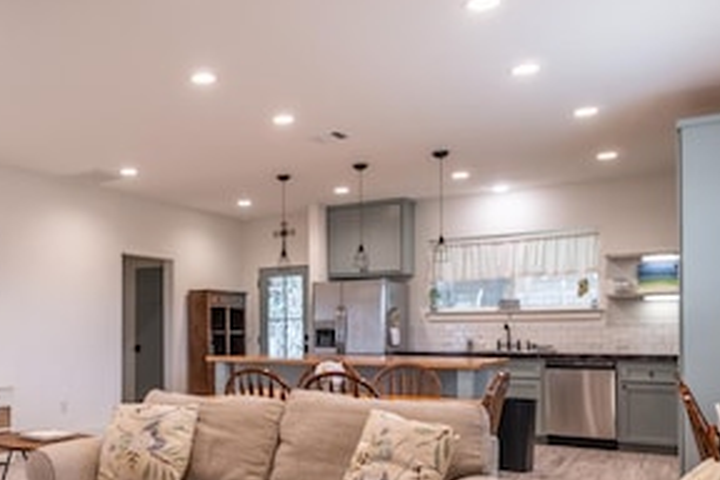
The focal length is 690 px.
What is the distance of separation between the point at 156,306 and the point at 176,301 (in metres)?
0.63

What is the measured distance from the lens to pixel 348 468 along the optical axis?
2606mm

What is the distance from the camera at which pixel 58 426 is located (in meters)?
6.26

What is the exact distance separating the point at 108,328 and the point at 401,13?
4.82 meters

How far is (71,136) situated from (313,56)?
2.32 meters

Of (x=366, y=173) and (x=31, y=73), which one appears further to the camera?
(x=366, y=173)

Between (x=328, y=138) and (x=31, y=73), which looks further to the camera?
(x=328, y=138)

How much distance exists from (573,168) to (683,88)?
90.4 inches

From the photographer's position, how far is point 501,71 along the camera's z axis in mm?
4524

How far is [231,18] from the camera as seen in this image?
352cm

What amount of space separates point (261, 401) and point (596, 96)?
10.8 feet

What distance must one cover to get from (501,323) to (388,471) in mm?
5962

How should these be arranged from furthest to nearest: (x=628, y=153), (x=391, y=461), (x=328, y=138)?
(x=628, y=153) → (x=328, y=138) → (x=391, y=461)

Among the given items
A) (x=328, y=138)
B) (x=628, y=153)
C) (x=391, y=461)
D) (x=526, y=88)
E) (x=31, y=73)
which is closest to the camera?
(x=391, y=461)

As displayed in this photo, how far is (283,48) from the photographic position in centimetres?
393

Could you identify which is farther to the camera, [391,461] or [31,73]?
[31,73]

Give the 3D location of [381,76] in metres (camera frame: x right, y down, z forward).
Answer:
(0.08, -0.97, 4.47)

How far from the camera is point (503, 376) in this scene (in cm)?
424

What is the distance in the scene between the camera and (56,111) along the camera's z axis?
4.66m

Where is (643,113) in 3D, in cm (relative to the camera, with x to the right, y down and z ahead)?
(191, -85, 563)

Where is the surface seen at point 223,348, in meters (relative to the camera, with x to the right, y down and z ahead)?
(-1.77, 1.41, 8.65)

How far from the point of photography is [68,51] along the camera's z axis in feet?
12.2

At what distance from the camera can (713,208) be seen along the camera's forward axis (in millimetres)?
4679
